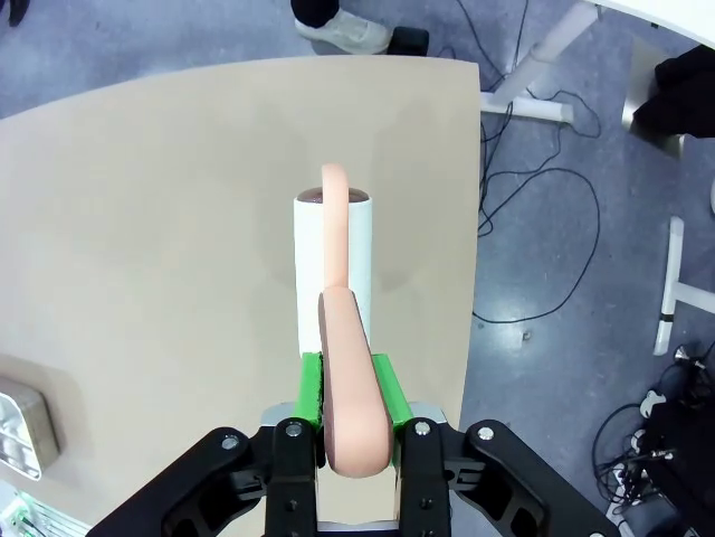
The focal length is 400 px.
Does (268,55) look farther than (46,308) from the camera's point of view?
Yes

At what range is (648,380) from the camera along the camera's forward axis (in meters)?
1.307

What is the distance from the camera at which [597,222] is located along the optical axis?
1253mm

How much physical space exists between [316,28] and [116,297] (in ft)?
3.290

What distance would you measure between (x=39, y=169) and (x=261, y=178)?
0.299m

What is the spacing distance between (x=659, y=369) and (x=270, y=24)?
193.8cm

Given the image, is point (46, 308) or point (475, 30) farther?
point (475, 30)

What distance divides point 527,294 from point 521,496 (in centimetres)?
133.6

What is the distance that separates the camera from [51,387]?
0.404m

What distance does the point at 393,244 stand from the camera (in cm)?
34.4

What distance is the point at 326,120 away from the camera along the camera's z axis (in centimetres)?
33.4

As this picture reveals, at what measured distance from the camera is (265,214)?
1.148 ft

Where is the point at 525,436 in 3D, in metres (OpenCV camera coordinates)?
(0.636, 0.622, 1.379)

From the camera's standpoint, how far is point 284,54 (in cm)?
115.1

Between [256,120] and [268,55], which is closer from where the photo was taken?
[256,120]

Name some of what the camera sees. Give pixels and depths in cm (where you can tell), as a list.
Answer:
- tabletop [169,224]: 35.9 cm
- white roll [311,265]

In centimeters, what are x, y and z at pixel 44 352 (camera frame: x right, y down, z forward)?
(-39.9, 10.0, 39.8)

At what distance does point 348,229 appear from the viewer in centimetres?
17.9
